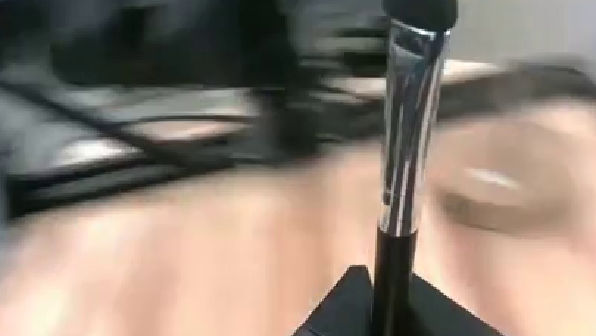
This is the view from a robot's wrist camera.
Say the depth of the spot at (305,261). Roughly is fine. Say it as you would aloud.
four hundred fifty-seven millimetres
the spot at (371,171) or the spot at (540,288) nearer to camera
the spot at (540,288)
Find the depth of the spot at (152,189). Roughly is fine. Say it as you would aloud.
six hundred twenty-eight millimetres
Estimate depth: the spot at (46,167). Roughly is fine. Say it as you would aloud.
six hundred eighty-eight millimetres
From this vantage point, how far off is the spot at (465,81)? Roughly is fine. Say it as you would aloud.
six hundred twenty millimetres
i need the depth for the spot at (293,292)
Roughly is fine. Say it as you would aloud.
four hundred thirty millimetres
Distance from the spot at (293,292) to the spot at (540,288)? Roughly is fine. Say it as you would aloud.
two hundred ten millimetres
